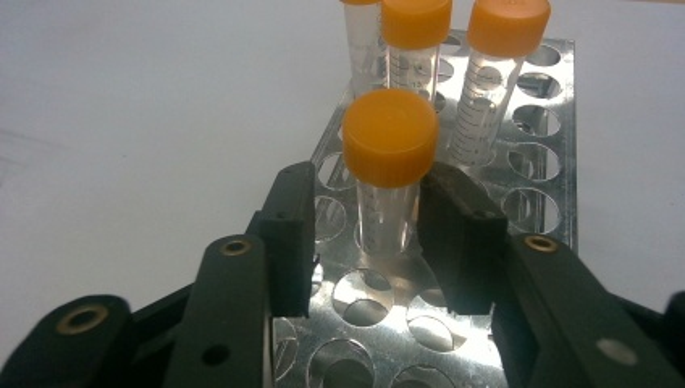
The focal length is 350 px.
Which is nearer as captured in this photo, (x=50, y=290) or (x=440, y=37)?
(x=440, y=37)

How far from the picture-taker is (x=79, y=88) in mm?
311

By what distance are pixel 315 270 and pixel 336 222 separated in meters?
0.019

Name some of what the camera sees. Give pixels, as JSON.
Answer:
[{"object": "tube", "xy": [388, 172]}]

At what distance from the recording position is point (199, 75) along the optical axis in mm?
307

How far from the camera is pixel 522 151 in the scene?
0.453 feet

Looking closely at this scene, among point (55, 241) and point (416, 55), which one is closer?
point (416, 55)

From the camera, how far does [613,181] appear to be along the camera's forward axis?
21.5 cm

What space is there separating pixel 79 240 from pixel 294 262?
211 mm

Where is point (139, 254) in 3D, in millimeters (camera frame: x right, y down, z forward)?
(-121, 37, 209)

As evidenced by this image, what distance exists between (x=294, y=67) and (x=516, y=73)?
0.228m

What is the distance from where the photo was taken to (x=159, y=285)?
197 mm

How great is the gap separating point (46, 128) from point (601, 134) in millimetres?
419

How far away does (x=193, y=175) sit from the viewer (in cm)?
24.1

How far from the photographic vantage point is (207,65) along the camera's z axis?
314mm

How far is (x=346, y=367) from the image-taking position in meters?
0.100

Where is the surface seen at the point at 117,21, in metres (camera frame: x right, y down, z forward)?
(-0.241, -0.184, 0.374)
